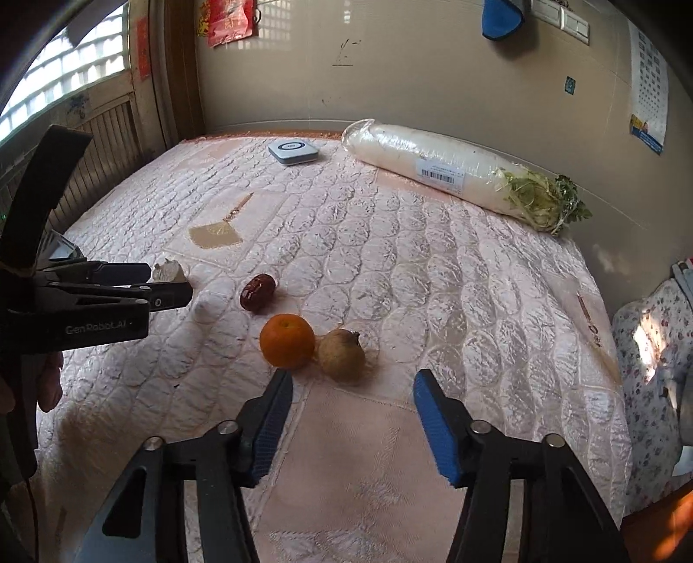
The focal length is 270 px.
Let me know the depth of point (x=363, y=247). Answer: about 22.7 centimeters
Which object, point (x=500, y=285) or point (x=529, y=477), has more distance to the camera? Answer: point (x=500, y=285)
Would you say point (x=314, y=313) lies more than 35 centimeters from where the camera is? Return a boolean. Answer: false
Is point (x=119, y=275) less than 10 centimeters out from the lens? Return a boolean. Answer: false
